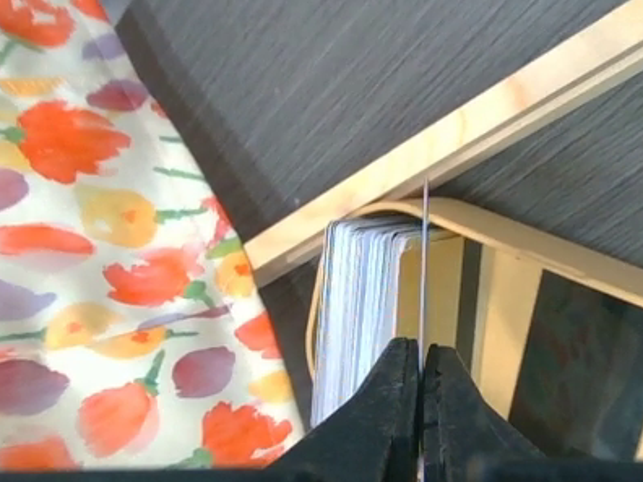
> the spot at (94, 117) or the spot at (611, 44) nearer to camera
The spot at (611, 44) is the nearer one.
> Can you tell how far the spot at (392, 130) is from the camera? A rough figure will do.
The camera is 31 centimetres from the spot at (392, 130).
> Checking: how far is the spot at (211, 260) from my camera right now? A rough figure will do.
Estimated at 31 centimetres.
